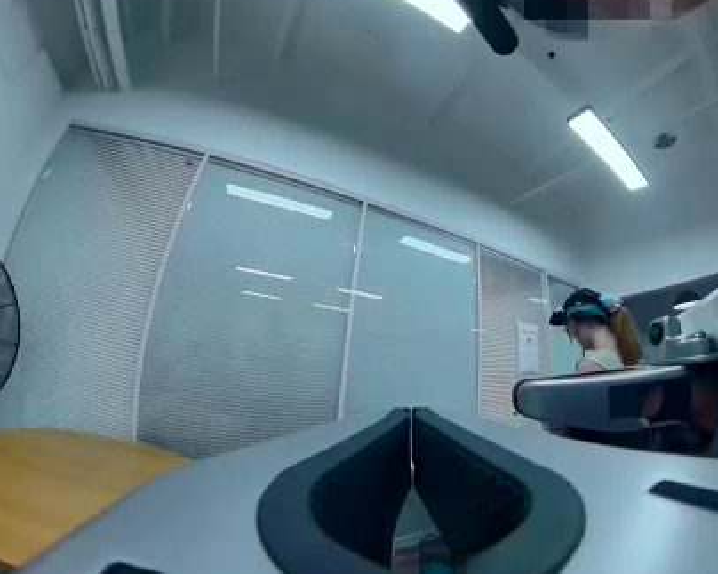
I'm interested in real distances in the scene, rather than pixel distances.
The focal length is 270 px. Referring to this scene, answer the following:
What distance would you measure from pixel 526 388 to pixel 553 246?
3.519 metres

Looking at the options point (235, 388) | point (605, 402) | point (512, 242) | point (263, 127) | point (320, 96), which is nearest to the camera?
point (605, 402)

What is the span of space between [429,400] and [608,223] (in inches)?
133.99

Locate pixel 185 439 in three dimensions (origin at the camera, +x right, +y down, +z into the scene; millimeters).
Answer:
(-920, 776, 1212)

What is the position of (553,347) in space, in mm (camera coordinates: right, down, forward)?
(2049, 669, 2359)

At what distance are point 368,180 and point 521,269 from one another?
1.759 meters

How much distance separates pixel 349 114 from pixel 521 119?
5.458ft

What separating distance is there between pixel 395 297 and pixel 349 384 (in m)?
0.644

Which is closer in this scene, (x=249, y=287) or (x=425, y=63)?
(x=249, y=287)

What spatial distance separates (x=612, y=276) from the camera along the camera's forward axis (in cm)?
252.5

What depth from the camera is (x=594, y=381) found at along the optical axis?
11.7 cm

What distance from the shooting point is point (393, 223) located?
1933 millimetres

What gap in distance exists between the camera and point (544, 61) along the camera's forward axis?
1528mm

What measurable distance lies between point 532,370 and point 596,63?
2.961 m

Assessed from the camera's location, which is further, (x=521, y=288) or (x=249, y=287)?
(x=521, y=288)

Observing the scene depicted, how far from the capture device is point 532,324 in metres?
2.289

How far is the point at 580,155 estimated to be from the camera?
7.134ft

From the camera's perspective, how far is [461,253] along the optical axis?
83.27 inches

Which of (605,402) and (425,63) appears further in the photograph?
(425,63)

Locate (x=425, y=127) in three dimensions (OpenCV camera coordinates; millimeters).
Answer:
(595, -1553, 2298)

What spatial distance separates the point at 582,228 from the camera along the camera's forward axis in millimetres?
2964

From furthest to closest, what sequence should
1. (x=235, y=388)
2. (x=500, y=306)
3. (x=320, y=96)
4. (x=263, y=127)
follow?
(x=500, y=306) > (x=320, y=96) > (x=263, y=127) > (x=235, y=388)

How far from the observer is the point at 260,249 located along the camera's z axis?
156.0 cm
